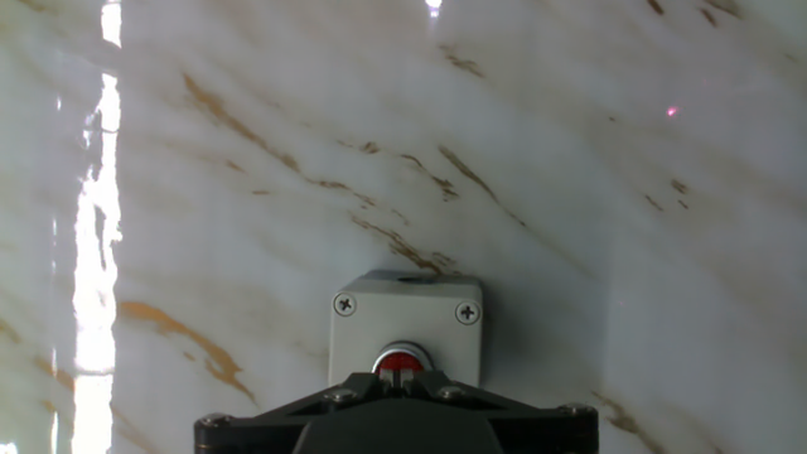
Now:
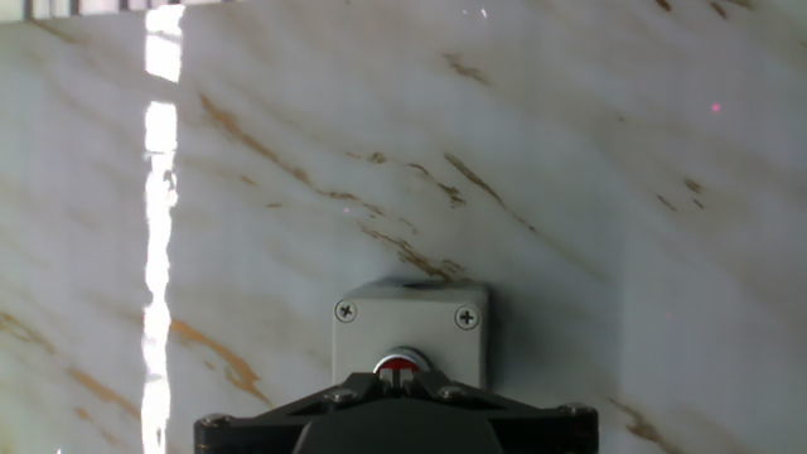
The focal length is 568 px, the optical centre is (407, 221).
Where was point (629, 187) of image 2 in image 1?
[619, 186]
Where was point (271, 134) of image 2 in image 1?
[261, 119]
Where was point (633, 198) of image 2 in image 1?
[622, 198]
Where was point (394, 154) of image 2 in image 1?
[386, 145]
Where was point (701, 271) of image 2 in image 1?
[689, 275]
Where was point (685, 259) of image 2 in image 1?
[673, 262]
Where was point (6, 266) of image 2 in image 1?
out of view
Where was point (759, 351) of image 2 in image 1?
[748, 361]
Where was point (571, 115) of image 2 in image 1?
[564, 113]
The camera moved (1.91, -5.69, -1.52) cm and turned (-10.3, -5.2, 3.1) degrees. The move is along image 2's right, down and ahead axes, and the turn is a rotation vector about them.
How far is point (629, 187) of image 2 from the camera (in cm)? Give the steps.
Same point in image 1: (619, 186)
Lens distortion: small
Without the rotation = (619, 186) rotated by (10.3, 5.2, -3.1) degrees = (682, 64)
Shift in y = 64 − 187 = -123 px
Pixels from centre = 64 − 221 = -157 px
Depth = (focal length × move down − pixels from centre × move ahead) ÷ shift = (568 × (-5.69) − (-157) × (-1.52)) ÷ (-123) = (-3231.92 − 238.64) ÷ (-123) = -3470.56 ÷ (-123) = 28.2 cm
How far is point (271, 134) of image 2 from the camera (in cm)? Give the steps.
Same point in image 1: (261, 119)
Lens distortion: small
Without the rotation = (261, 119) rotated by (10.3, 5.2, -3.1) degrees = (301, 19)
Shift in y = 19 − 134 = -115 px
Pixels from centre = 19 − 221 = -202 px
Depth = (focal length × move down − pixels from centre × move ahead) ÷ shift = (568 × (-5.69) − (-202) × (-1.52)) ÷ (-115) = (-3231.92 − 307.04) ÷ (-115) = -3538.96 ÷ (-115) = 30.8 cm
